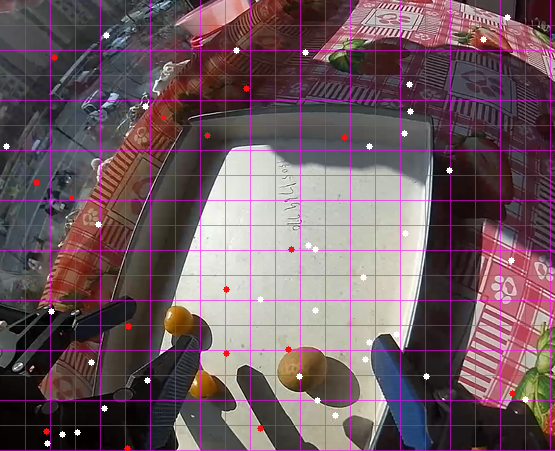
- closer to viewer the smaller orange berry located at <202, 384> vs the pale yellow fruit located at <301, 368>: The pale yellow fruit
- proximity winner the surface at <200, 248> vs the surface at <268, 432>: The surface at <268, 432>
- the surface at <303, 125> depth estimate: 8.3 inches
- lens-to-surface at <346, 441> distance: 4.9 inches
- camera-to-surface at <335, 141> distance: 8.3 inches
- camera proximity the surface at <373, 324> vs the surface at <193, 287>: The surface at <373, 324>
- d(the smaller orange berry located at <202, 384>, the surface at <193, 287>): 3.0 inches
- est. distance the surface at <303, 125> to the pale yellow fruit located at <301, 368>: 6.9 inches
